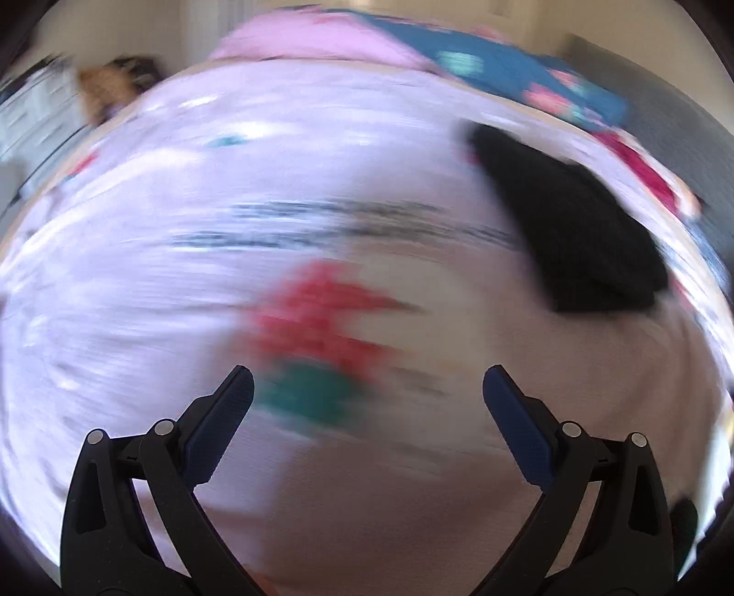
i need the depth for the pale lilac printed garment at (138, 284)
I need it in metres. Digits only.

0.150

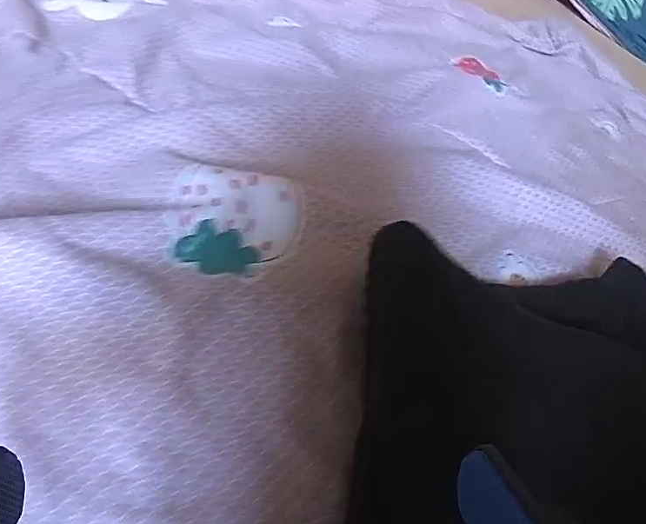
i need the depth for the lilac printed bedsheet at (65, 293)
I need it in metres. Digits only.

0.178

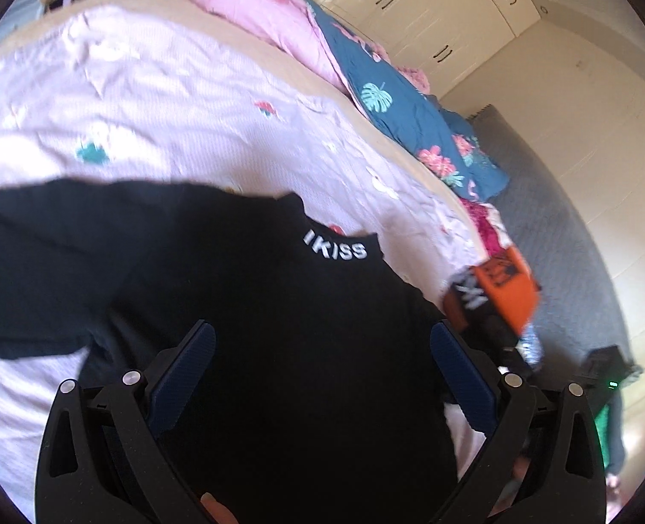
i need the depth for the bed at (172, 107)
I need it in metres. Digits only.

0.250

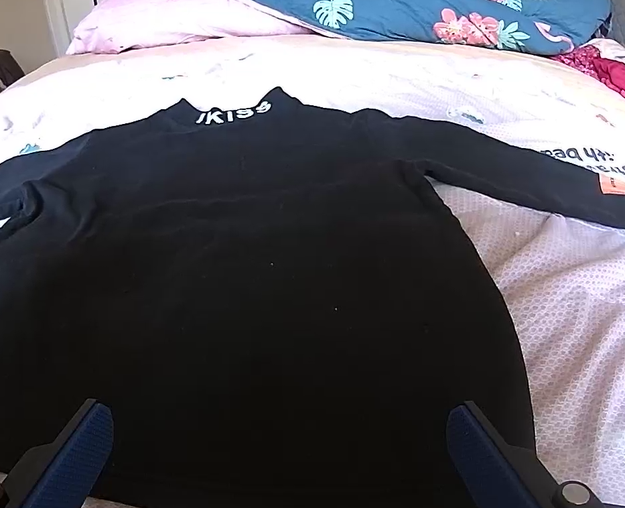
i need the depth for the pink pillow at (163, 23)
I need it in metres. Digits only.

1.107

